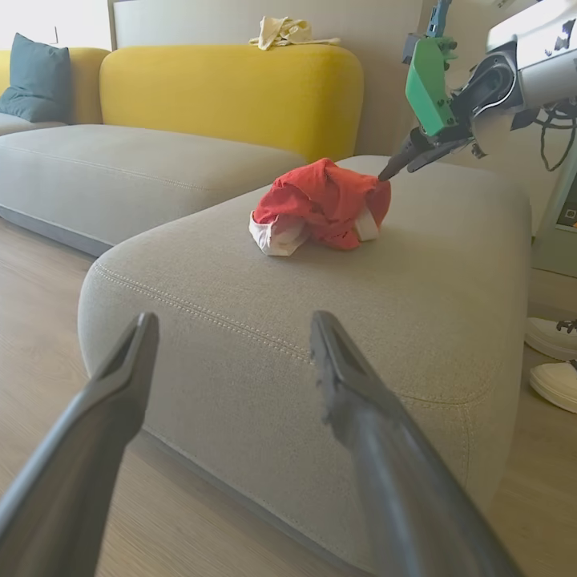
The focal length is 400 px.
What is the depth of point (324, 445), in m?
0.390
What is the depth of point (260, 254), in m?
0.531
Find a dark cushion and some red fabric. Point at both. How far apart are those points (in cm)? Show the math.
Dark cushion: pixel (35, 98), depth ≈ 164.3 cm
Red fabric: pixel (320, 193), depth ≈ 46.5 cm
Offset across the image ≈ 117.7 cm
Depth offset = 164.3 - 46.5 = 117.8 cm
Straight-line distance = √(offset across the image² + depth offset²) = √(117.7² + 117.8²) = 166.5 cm
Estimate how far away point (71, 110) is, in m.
1.664
